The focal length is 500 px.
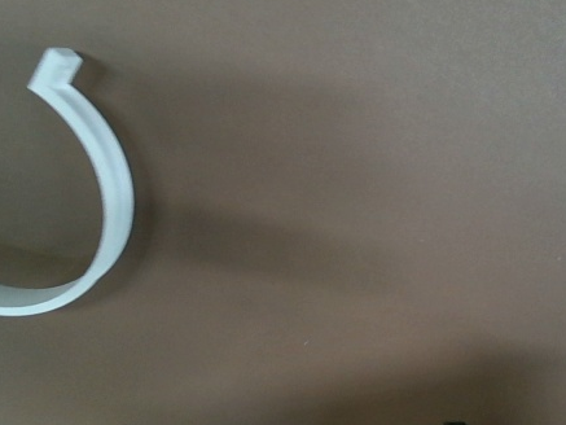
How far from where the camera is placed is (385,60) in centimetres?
28.3

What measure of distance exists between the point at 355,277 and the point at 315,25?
15.4cm

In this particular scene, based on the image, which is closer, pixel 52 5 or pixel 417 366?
pixel 52 5

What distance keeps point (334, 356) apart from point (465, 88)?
7.60 inches

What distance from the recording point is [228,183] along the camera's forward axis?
313 mm

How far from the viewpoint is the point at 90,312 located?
350 mm

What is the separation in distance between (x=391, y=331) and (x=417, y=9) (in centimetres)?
19.9

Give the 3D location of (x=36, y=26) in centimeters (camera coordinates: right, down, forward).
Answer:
(-13.6, -10.3, 29.9)

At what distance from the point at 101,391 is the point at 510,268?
0.300 meters

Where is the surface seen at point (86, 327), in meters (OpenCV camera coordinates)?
(-0.135, 0.080, 0.353)

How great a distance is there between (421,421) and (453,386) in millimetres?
37

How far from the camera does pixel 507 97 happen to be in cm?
28.2

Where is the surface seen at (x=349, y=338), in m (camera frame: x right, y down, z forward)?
(0.045, 0.086, 0.336)

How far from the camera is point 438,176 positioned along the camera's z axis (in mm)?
298

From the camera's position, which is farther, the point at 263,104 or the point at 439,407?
the point at 439,407

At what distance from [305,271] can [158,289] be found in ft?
0.324

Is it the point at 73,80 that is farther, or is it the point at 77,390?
the point at 77,390

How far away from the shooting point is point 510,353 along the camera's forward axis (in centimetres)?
32.7

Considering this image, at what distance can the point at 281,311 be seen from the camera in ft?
1.099

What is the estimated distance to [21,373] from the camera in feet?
1.214

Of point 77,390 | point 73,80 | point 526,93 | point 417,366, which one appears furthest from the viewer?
point 77,390

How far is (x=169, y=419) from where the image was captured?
370 mm

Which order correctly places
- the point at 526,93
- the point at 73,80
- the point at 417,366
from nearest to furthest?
the point at 526,93 < the point at 73,80 < the point at 417,366
